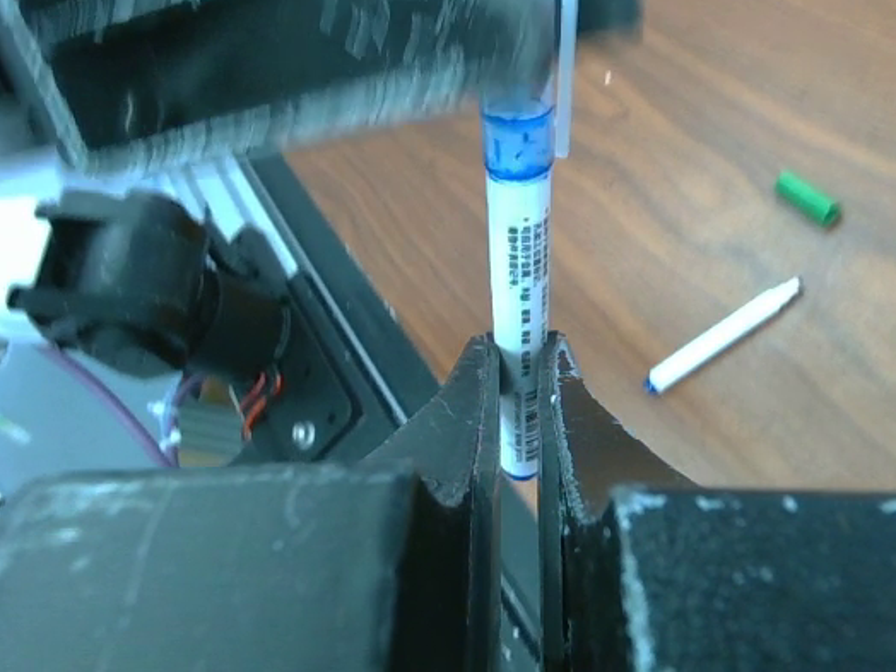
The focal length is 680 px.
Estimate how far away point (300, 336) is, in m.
0.43
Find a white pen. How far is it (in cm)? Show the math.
Position in the image: (773, 300)
Endpoints: (645, 388), (801, 281)
Size in pixels = sqrt((801 - 645)^2 + (388 - 281)^2) = 189 px
Real size: about 8.6 cm
Distance = focal length * real size / size in pixels = 680 * 8.6 / 189 = 30.9 cm
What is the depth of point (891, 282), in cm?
28.7
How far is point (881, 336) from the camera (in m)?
0.28
